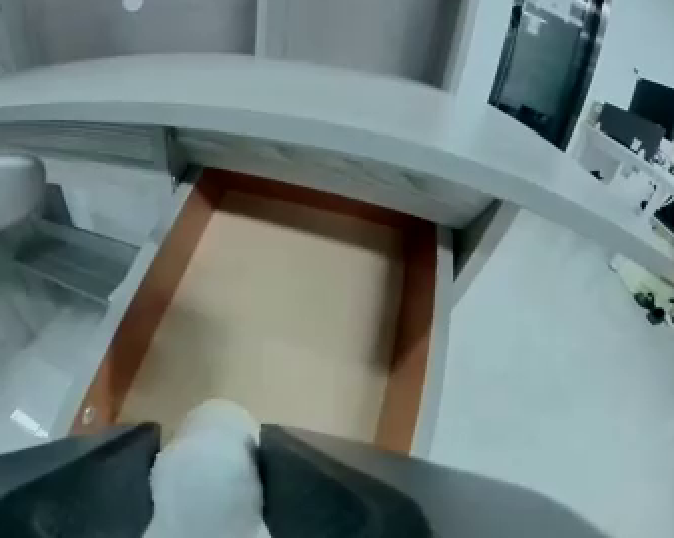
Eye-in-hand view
How far is pixel 315,219 from where the picture was taken? Round it. Answer in a sentence.
Answer: Pixel 315,219 sits about 27 cm away.
Distance of pixel 323,324 from the lens? Round it. Tell me briefly.
Answer: Around 23 cm.
how far away is pixel 1,173 from the camera in this shot
Round it. Tell me briefly.
Answer: Approximately 5 cm.
